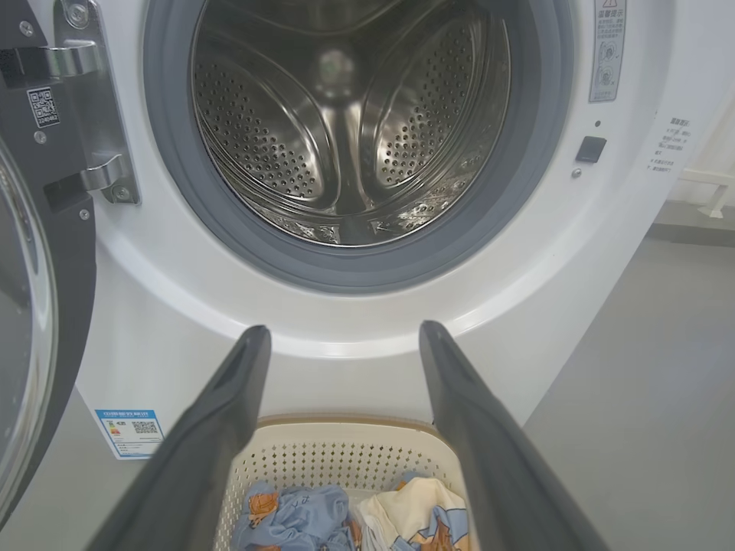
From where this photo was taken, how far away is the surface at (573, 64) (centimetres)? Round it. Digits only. 28
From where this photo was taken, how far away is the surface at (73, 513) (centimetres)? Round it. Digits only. 43
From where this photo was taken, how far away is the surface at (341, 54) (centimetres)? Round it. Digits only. 51
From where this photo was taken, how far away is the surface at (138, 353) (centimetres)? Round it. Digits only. 36
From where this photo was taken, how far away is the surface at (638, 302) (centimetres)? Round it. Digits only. 94
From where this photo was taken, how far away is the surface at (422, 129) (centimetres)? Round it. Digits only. 56
